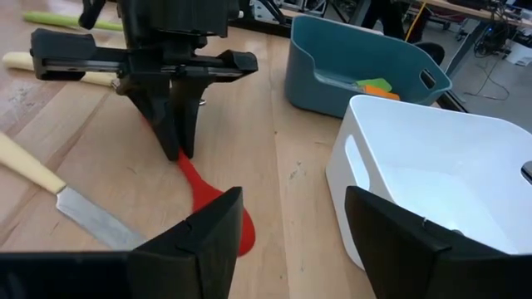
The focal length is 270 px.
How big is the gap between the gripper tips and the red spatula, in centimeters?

13.7 cm

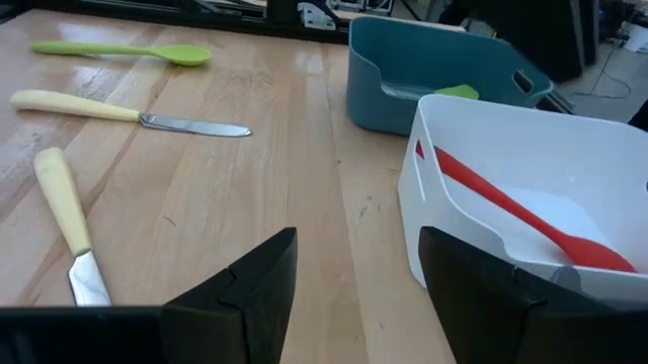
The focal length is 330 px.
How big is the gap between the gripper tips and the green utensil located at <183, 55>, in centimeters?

38.9 cm

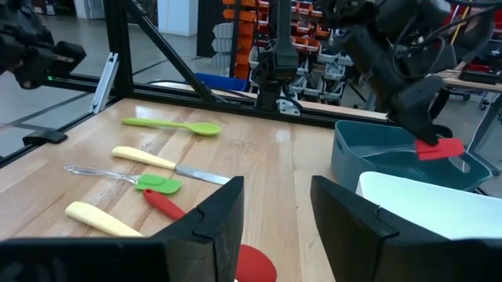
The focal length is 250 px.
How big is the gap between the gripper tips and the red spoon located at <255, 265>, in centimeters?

19.6 cm

